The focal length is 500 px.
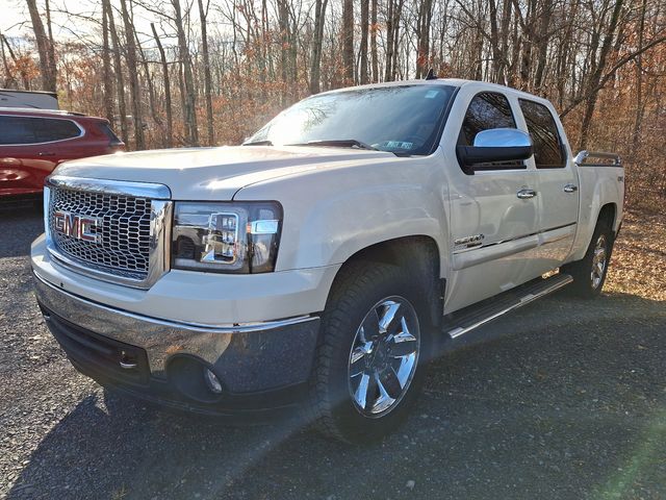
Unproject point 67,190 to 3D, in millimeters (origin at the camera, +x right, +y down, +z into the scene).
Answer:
(-1274, -287, 2387)

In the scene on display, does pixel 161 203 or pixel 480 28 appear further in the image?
pixel 480 28

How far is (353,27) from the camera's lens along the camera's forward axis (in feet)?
55.1

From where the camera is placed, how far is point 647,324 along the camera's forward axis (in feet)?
14.9

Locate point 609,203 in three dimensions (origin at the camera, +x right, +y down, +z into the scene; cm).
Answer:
(282, -47, 509)

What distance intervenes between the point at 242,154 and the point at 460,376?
200 cm

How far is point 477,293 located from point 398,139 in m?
1.13

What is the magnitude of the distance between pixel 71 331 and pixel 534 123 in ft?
11.9

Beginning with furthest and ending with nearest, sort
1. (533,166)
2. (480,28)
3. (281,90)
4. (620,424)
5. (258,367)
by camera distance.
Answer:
(281,90) → (480,28) → (533,166) → (620,424) → (258,367)

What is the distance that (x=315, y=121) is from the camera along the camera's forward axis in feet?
11.7

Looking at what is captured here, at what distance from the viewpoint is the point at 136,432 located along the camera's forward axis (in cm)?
261

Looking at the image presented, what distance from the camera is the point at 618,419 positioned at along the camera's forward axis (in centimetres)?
283

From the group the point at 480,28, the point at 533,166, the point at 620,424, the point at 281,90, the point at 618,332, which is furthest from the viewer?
the point at 281,90

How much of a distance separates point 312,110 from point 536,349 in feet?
8.22

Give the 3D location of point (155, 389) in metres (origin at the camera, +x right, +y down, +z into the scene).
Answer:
(-0.73, 0.57, 2.05)

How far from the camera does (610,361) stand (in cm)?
365

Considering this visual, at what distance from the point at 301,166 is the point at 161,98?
37.9 meters

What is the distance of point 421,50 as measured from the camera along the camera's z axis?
18.2m

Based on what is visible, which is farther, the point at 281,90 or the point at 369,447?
the point at 281,90

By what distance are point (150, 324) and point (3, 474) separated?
1.14 metres

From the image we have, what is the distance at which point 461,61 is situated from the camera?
17.8 m

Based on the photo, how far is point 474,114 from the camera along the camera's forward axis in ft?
10.8
